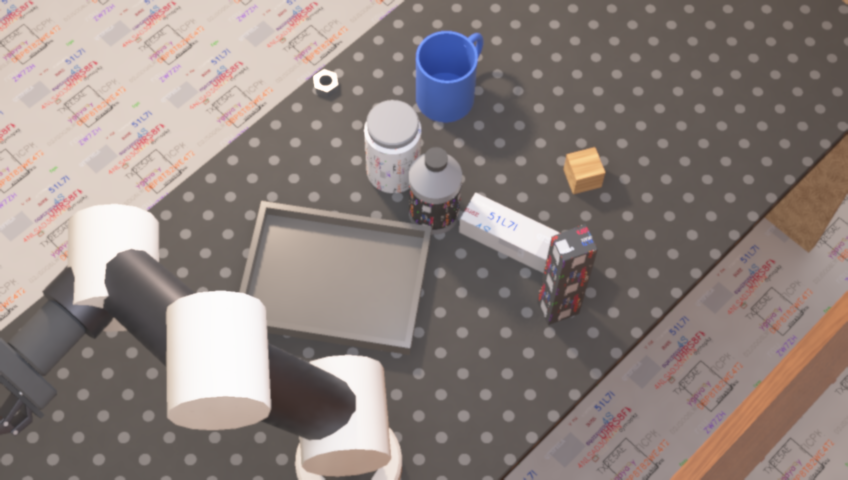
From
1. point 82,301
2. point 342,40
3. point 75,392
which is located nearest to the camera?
point 82,301

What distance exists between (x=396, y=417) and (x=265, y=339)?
1.411 feet

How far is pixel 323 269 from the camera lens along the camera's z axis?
1862 millimetres

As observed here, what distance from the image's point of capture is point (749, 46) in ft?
6.666

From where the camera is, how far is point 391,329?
5.989 ft

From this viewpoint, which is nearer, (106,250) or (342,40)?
(106,250)

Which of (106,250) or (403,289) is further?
(403,289)

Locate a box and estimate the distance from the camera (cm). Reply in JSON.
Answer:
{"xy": [507, 231], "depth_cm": 184.7}

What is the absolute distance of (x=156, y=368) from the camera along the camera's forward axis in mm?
1801

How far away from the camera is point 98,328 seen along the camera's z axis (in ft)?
4.923

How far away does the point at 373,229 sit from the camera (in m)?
1.886

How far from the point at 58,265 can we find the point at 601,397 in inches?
40.67

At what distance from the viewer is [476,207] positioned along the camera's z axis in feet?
6.109

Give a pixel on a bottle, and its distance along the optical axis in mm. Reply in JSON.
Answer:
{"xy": [435, 190], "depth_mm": 1790}

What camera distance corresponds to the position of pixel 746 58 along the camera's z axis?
202.3 centimetres

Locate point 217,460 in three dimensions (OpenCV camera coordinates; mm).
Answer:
(-261, 279, 1748)

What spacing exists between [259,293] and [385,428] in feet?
1.241

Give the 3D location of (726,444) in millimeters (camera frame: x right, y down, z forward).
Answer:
(286, 193, 1308)

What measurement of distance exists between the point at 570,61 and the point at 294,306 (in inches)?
21.65
